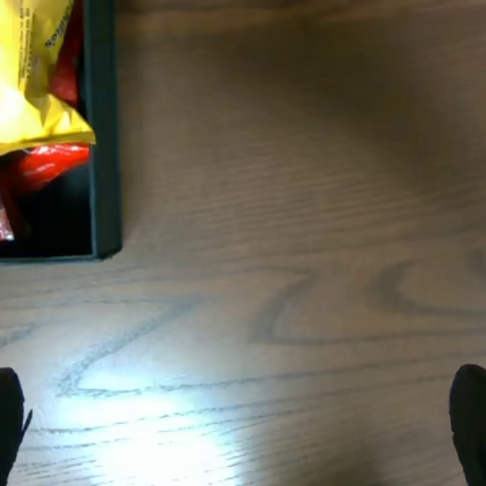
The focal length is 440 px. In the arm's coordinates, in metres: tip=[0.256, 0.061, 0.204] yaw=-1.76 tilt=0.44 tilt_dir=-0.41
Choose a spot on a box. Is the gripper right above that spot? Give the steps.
Box: pixel (69, 211)
Going straight down, the gripper lands at: (198, 290)
Gap right in the picture ≈ -0.088 m
Gap up in the picture ≈ 0.053 m
Picture right, in the arm's axes = (cos(yaw), sin(yaw)) = (cos(-1.76), sin(-1.76)) = (-0.188, -0.982)
Picture up, in the arm's axes = (-sin(yaw), cos(yaw)) = (0.982, -0.188)
Move = gap right × picture right + gap up × picture up = -0.088 × (-0.188, -0.982) + 0.053 × (0.982, -0.188) = (0.069, 0.076) m
Target = tip + move = (0.256, 0.061) + (0.069, 0.076) = (0.325, 0.137) m
Length of the move = √(0.069² + 0.076²) = 0.103 m
Lined up (within 0.02 m)? 0.103 ≥ 0.02, so no
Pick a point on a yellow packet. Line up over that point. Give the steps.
Yellow packet: pixel (19, 119)
Going straight down, the gripper lands at: (198, 290)
Gap right in the picture ≈ -0.085 m
Gap up in the picture ≈ 0.089 m
Picture right, in the arm's axes = (cos(yaw), sin(yaw)) = (cos(-1.76), sin(-1.76)) = (-0.188, -0.982)
Picture up, in the arm's axes = (-sin(yaw), cos(yaw)) = (0.982, -0.188)
Move = gap right × picture right + gap up × picture up = -0.085 × (-0.188, -0.982) + 0.089 × (0.982, -0.188) = (0.103, 0.067) m
Target = tip + move = (0.256, 0.061) + (0.103, 0.067) = (0.359, 0.128) m
Length of the move = √(0.103² + 0.067²) = 0.123 m
Lined up before moving (within 0.02 m)? 0.123 ≥ 0.02, so no
